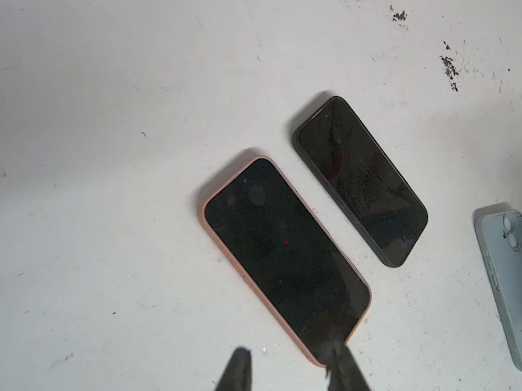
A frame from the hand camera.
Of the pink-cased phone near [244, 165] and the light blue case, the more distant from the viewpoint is the light blue case.
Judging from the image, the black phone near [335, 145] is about 5.9 inches long.
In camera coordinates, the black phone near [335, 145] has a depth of 12.8 inches.
